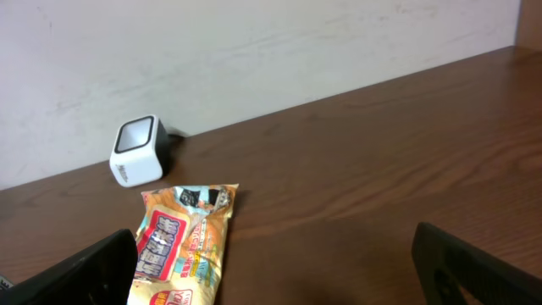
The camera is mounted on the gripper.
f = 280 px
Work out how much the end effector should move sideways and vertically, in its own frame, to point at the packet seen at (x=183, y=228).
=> 9.8 centimeters left, 13.9 centimeters down
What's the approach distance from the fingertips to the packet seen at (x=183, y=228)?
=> about 17.6 centimeters
